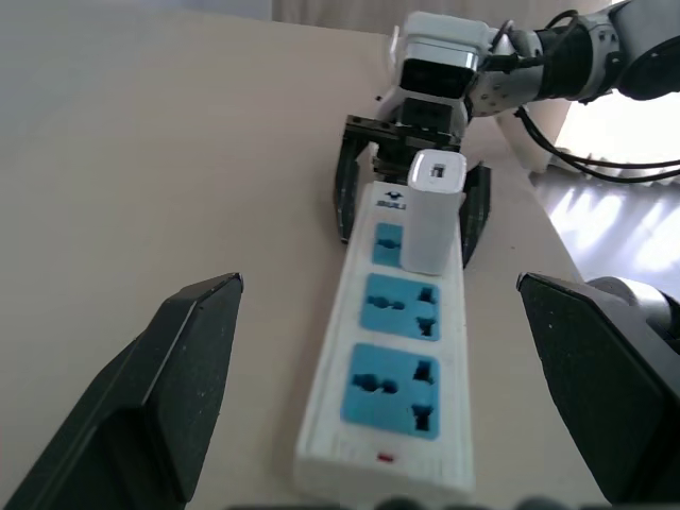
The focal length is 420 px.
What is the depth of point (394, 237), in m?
0.21
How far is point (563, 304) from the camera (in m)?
0.08
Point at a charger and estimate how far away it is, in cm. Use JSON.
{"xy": [436, 207], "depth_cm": 17.2}
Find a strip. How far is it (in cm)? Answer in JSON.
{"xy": [398, 394], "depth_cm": 14.6}
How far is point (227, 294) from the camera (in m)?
0.09
